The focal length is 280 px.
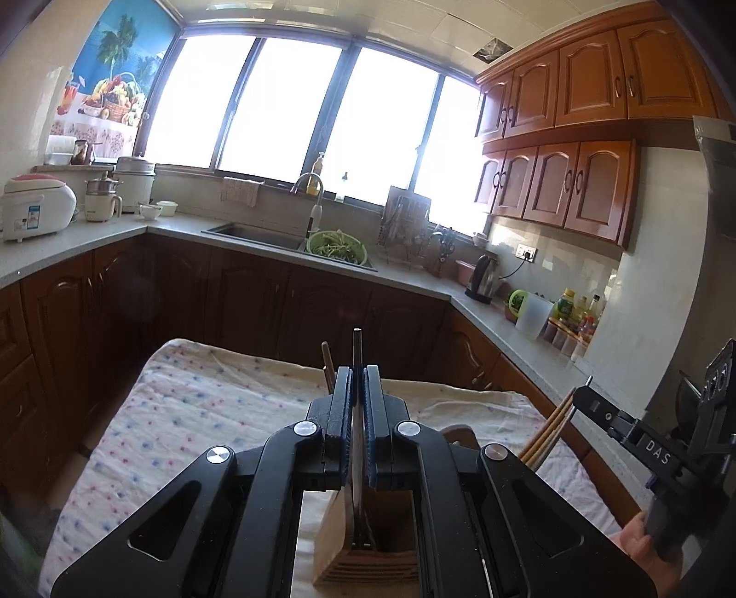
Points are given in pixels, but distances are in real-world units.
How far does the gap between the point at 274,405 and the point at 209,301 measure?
92.8 centimetres

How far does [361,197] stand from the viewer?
1754mm

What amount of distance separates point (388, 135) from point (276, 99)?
809mm

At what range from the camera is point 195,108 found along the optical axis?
1417 millimetres

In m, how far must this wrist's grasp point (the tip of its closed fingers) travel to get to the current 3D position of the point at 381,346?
1.196

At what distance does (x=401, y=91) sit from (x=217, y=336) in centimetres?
190.5

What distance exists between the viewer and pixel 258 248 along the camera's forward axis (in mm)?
1094

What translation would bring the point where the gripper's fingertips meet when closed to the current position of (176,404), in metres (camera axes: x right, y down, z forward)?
(-0.249, 0.110, 0.194)

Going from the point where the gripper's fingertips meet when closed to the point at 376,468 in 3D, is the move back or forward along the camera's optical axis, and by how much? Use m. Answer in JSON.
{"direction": "back", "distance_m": 0.063}

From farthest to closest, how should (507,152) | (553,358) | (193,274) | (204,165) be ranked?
(204,165) → (507,152) → (193,274) → (553,358)

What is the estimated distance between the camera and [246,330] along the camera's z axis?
1.218 meters

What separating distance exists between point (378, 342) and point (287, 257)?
1.824 ft

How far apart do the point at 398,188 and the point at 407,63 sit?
1.064m

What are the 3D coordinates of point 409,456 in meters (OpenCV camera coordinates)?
(0.016, 0.044, 0.072)

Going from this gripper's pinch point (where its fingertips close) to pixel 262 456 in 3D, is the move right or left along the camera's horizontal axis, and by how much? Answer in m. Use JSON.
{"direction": "left", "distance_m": 0.025}

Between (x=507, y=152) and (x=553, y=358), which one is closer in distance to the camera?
(x=553, y=358)

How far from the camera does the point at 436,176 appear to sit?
177.6 centimetres

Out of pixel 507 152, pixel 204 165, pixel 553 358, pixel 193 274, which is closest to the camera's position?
pixel 553 358

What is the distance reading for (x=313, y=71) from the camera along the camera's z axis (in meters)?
1.451

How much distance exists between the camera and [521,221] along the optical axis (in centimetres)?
155.9

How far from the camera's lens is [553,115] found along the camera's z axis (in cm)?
81.1

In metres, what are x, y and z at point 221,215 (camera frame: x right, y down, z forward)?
(-0.795, -0.518, 1.521)

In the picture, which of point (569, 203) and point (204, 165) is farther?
point (204, 165)

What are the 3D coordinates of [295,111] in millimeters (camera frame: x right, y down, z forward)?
(-387, -1259, 1548)

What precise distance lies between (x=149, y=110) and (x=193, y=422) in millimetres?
2225

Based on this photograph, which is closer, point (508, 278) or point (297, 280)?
point (297, 280)

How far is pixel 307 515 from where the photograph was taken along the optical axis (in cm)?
24.1
